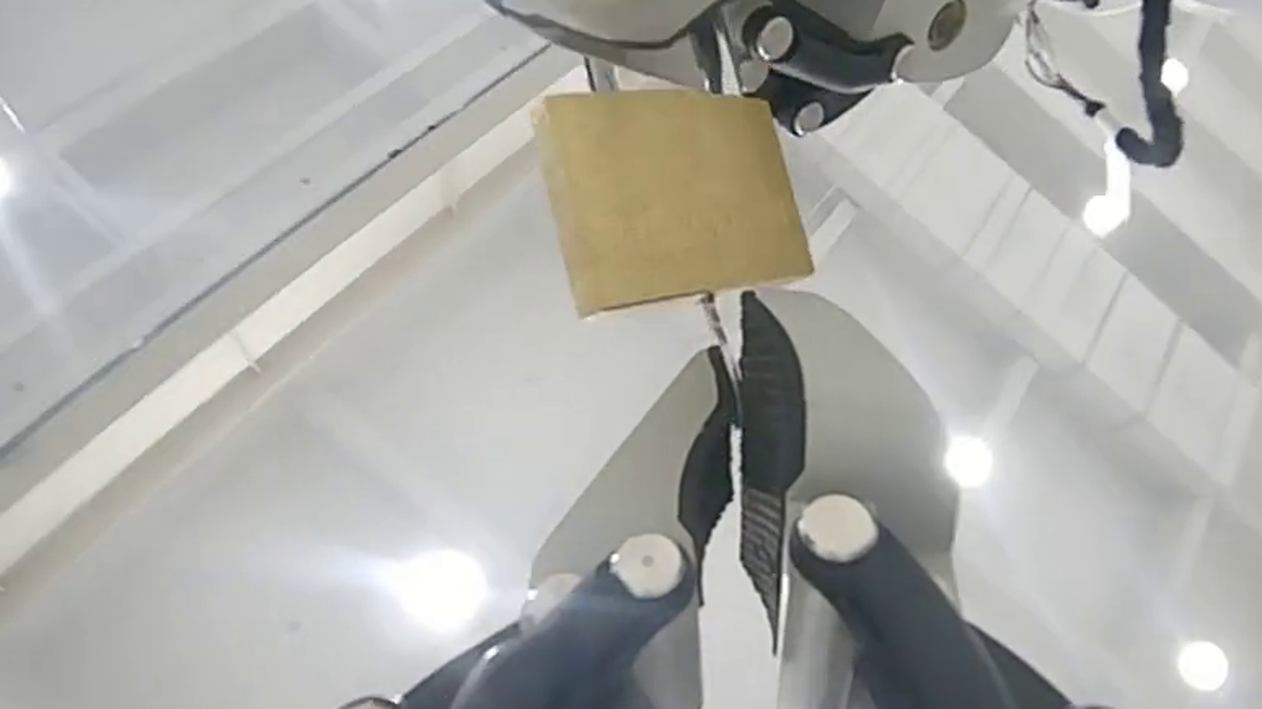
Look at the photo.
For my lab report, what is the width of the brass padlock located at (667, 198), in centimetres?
4.5 centimetres

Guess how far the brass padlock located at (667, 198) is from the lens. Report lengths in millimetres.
138 millimetres

